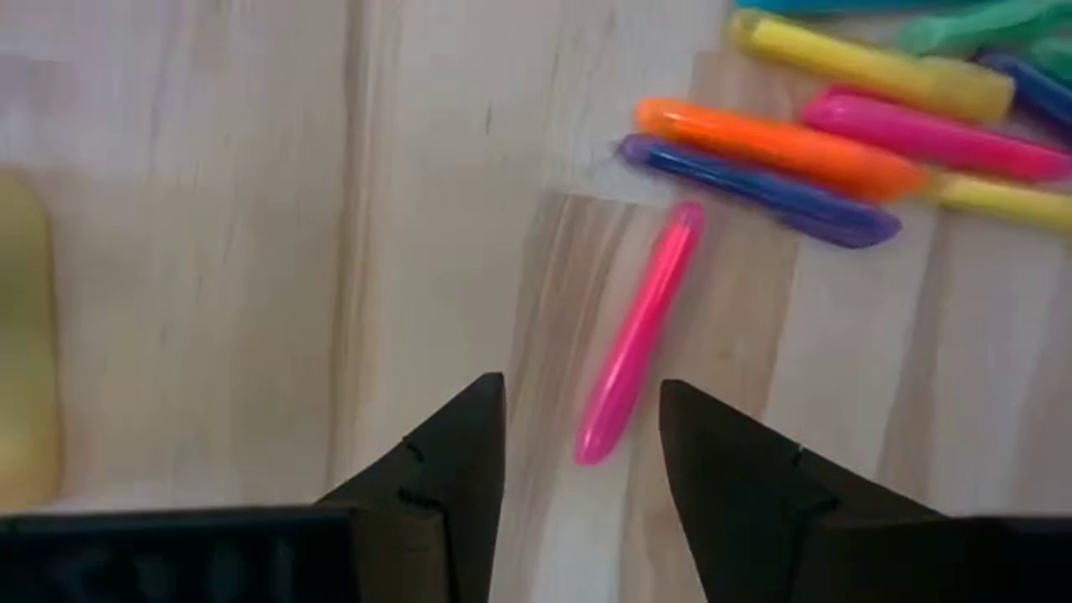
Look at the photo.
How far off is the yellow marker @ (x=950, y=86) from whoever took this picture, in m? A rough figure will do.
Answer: 0.16 meters.
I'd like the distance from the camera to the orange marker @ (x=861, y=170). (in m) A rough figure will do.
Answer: 0.16 meters.
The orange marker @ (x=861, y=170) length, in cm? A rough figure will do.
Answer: 9 centimeters.
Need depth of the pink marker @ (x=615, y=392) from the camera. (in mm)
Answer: 170 millimeters.
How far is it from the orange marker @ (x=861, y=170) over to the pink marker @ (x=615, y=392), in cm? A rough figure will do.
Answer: 10 centimeters.
